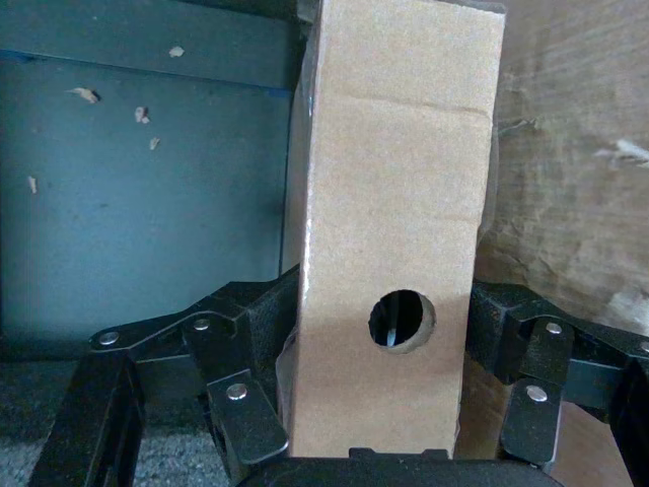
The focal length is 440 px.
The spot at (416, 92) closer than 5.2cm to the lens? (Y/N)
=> N
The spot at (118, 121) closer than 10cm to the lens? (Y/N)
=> N
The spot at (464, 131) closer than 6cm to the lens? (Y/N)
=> N
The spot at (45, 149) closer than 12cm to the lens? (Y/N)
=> N
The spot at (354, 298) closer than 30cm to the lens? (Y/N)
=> Y
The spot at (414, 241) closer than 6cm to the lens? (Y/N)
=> N
